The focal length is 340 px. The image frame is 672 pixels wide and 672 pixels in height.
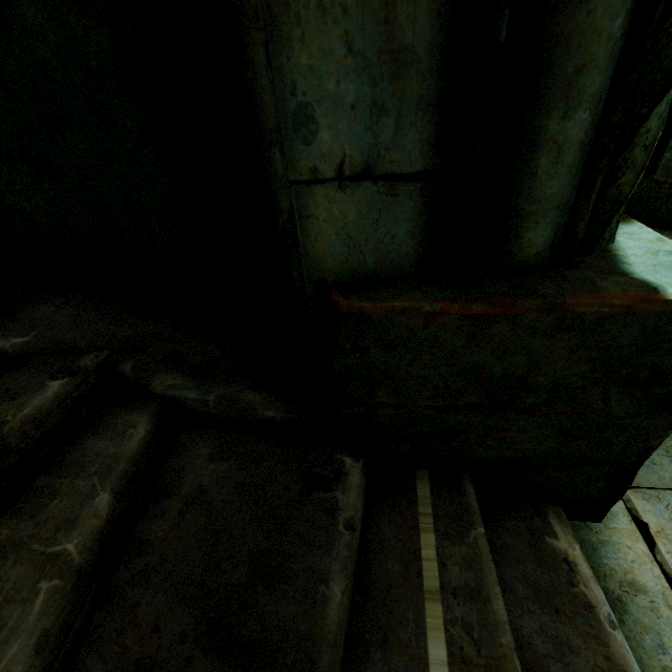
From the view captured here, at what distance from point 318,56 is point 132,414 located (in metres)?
1.15

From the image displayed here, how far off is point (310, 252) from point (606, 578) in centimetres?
147

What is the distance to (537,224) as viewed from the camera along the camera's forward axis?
79 centimetres

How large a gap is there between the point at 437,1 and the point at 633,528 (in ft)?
5.72

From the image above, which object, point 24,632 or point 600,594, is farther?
point 600,594

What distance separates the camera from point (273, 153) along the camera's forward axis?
0.74 metres

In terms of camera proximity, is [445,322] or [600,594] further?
[600,594]

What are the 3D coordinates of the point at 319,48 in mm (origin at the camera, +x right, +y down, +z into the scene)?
(-31, -547, 640)

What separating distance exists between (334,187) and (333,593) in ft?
3.21

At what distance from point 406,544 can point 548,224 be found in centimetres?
98

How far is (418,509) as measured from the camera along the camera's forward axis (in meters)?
1.12

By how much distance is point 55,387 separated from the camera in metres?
1.03

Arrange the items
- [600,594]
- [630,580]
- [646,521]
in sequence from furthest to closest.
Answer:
[646,521] > [630,580] > [600,594]

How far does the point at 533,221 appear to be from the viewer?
2.58ft

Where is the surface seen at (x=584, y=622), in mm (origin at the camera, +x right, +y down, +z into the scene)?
(725, 835, 980)

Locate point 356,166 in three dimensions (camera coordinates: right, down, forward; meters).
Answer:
(0.05, -0.38, 0.75)

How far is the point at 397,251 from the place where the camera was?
2.83ft

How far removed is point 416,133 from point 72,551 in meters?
1.24

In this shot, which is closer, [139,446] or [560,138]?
[560,138]

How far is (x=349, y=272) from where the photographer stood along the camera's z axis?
3.00ft

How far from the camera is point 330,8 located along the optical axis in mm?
605

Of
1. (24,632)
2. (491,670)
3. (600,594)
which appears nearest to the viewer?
(24,632)

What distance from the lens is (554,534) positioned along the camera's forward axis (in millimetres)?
1171
